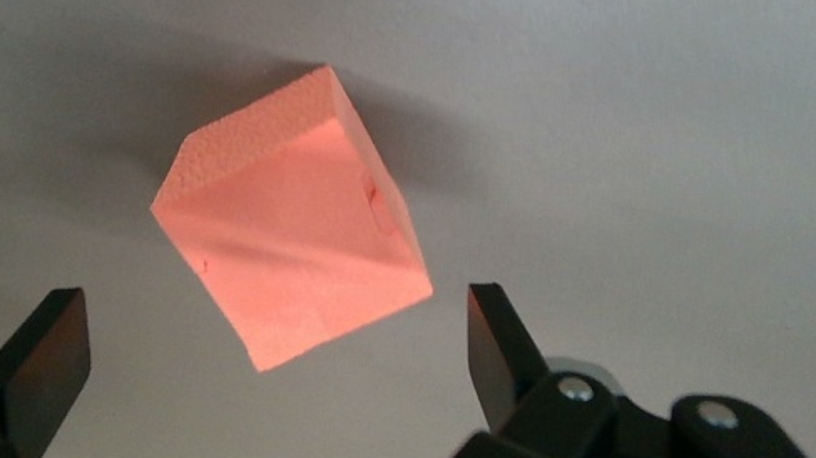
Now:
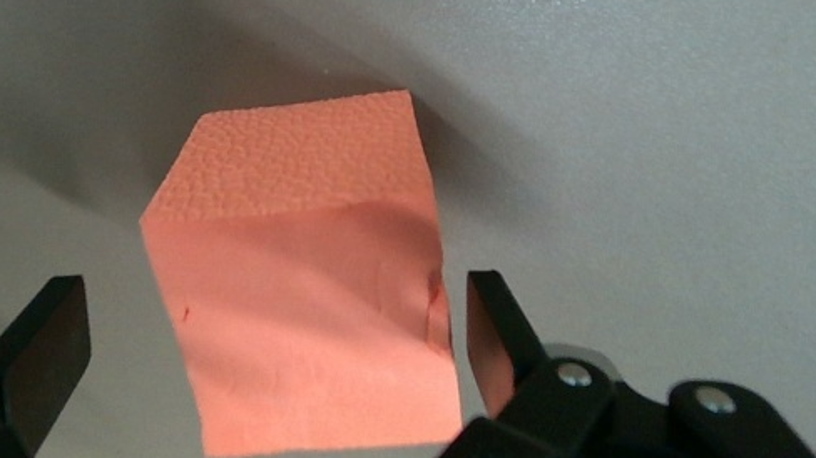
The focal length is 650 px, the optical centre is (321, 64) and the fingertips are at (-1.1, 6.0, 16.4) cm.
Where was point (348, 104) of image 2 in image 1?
[287, 89]
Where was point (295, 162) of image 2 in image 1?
[250, 138]
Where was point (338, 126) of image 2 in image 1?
[279, 105]
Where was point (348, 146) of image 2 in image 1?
[287, 114]
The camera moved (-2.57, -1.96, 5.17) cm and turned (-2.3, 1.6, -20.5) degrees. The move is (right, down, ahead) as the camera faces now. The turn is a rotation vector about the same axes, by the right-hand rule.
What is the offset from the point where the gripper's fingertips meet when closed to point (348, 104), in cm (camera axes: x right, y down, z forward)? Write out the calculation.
Match in image 1: (287, 89)
Lens distortion: small
With the camera's turn undone = (287, 89) rotated by (2.3, -1.6, 20.5) degrees = (267, 47)
Shift in x = 267 - 348 = -81 px
Pixels from centre = 267 - 321 = -54 px
Depth = (focal length * move right - pixels from centre * move ahead) / shift = (650 * (-2.57) - (-54) * 5.17) / (-81) = (-1670.5 - (-279.18)) / (-81) = -1391.32 / (-81) = 17.2 cm
Right of the camera = (x - centre x) * depth / focal length = (348 - 321) * 17.2 / 650 = 0.7 cm
Down from the camera = (y - centre y) * depth / focal length = (104 - 64) * 17.2 / 650 = 1.1 cm
From the fingertips = (right, down, depth) - fingertips = (0.7, 1.1, 17.2) - (-1.1, 6.0, 16.4) = (1.8, -4.9, 0.8) cm
Is that point where the fingertips would close? no
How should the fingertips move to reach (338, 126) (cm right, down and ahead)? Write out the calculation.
Match in image 1: (279, 105)
Lens distortion: small
With the camera's turn undone = (279, 105) rotated by (2.3, -1.6, 20.5) degrees = (254, 59)
Shift in x = 254 - 338 = -84 px
Pixels from centre = 254 - 321 = -67 px
Depth = (focal length * move right - pixels from centre * move ahead) / shift = (650 * (-2.57) - (-67) * 5.17) / (-84) = (-1670.5 - (-346.39)) / (-84) = -1324.11 / (-84) = 15.8 cm
Right of the camera = (x - centre x) * depth / focal length = (338 - 321) * 15.8 / 650 = 0.4 cm
Down from the camera = (y - centre y) * depth / focal length = (126 - 64) * 15.8 / 650 = 1.5 cm
From the fingertips = (right, down, depth) - fingertips = (0.4, 1.5, 15.8) - (-1.1, 6.0, 16.4) = (1.5, -4.5, -0.6) cm
Is that point where the fingertips would close? no
